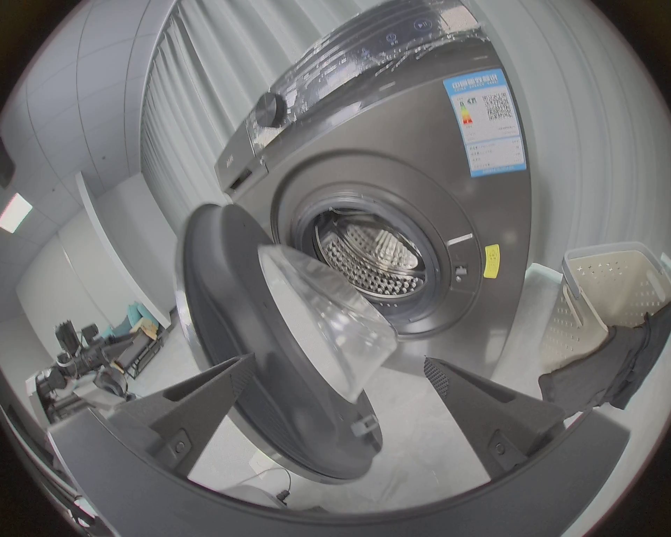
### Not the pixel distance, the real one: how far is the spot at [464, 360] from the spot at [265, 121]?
Straight line: 64.1 cm.

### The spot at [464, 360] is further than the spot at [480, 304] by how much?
Looks like 10.4 cm.

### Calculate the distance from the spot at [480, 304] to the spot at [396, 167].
About 25.6 cm apart.

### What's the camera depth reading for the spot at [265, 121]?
It's about 22.8 cm away.

